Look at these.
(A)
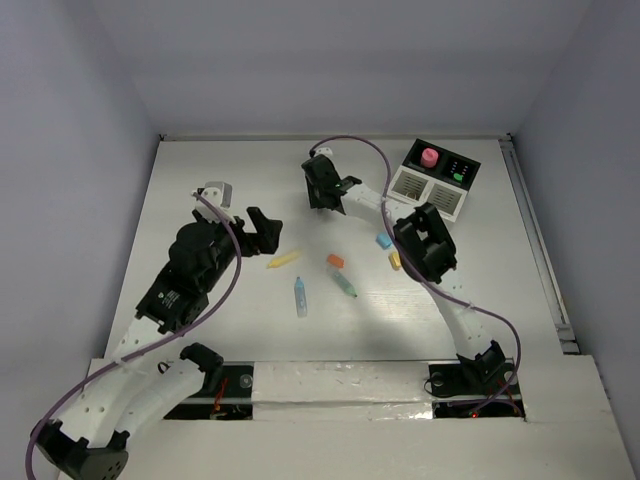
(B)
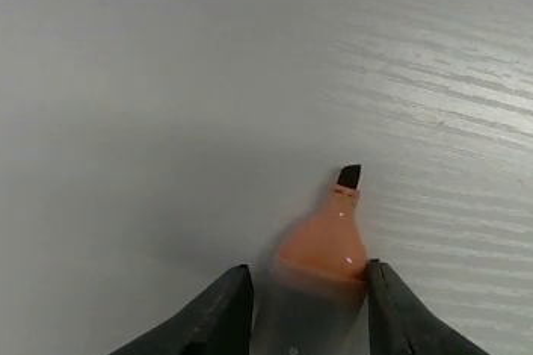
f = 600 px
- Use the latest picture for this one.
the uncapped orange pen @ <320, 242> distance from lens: 14.3 centimeters
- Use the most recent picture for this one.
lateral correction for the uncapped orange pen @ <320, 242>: right: 0.3 centimeters
